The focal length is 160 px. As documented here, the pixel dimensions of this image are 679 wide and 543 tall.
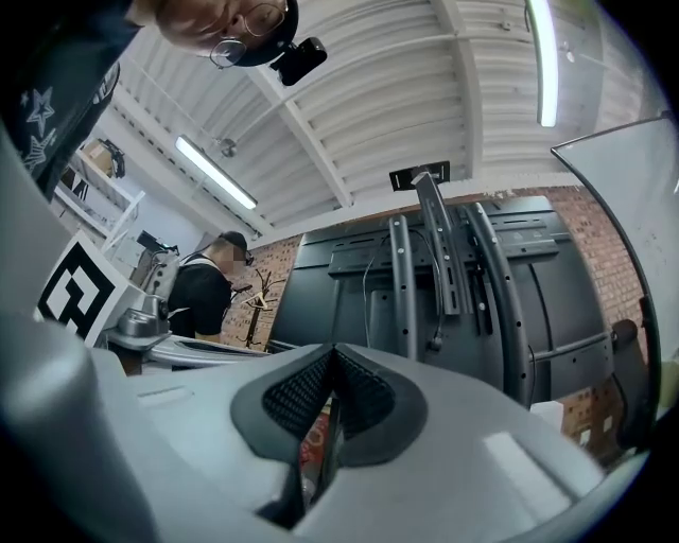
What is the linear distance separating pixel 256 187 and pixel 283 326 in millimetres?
1942

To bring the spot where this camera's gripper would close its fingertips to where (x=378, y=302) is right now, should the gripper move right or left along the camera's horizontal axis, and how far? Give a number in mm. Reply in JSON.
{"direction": "right", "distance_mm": 114}

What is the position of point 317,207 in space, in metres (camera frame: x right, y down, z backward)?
(-0.260, -0.791, -2.008)

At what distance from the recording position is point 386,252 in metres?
0.407

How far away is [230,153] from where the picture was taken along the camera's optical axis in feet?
3.440

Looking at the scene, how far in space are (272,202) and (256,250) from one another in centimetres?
79.5

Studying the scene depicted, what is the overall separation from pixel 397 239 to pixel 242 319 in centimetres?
199.3

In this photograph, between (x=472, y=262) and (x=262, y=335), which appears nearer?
(x=472, y=262)

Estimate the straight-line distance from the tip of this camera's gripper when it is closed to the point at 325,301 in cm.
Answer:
40.7

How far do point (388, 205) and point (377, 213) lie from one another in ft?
0.498

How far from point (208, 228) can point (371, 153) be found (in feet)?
8.158

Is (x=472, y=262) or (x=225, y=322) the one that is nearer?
(x=472, y=262)

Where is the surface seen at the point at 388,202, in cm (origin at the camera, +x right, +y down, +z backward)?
(51.7, -65.9, -149.5)

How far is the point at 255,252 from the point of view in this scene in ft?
7.459

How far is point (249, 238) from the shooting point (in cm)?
248.0

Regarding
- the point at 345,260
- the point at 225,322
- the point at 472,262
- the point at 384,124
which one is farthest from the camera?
the point at 225,322

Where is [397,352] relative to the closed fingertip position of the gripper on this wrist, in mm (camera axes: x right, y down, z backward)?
(114, 100, -149)

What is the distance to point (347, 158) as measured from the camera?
1.405 meters

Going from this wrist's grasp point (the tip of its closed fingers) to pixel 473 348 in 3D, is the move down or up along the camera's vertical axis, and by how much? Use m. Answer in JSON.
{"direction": "down", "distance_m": 0.117}

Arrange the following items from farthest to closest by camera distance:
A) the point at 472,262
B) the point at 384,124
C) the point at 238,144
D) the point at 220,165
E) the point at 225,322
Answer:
1. the point at 225,322
2. the point at 220,165
3. the point at 238,144
4. the point at 384,124
5. the point at 472,262

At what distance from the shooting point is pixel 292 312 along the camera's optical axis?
54.7 cm

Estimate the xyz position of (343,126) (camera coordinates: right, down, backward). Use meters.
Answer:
(0.050, -1.239, -1.131)

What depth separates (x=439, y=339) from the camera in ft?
0.947

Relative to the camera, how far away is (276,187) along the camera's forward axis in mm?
1766

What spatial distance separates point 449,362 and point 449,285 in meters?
0.161

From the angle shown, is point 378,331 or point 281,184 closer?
point 378,331

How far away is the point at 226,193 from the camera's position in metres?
1.857
